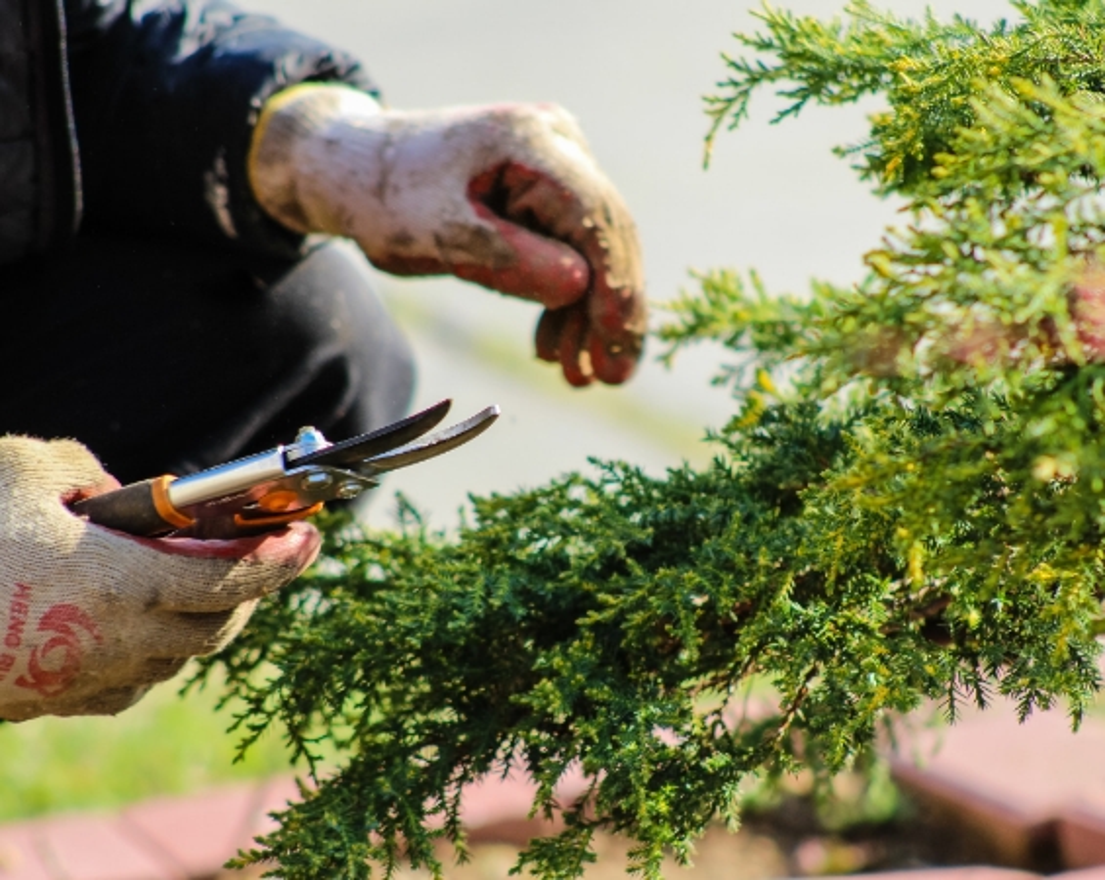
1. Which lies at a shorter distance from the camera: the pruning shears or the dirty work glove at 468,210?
the pruning shears
